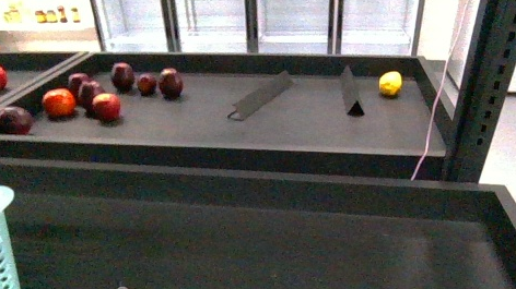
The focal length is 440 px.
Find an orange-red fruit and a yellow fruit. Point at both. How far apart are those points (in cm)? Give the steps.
Orange-red fruit: pixel (58, 100), depth ≈ 121.4 cm
Yellow fruit: pixel (390, 81), depth ≈ 129.8 cm
Difference in the image plane ≈ 95.7 cm
Depth difference = 129.8 − 121.4 = 8.4 cm
Straight-line distance = √(difference in the image plane² + depth difference²) = √(95.7² + 8.4²) = 96.1 cm
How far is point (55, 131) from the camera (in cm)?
115.0
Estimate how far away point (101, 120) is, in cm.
120.1
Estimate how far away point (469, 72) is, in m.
0.71
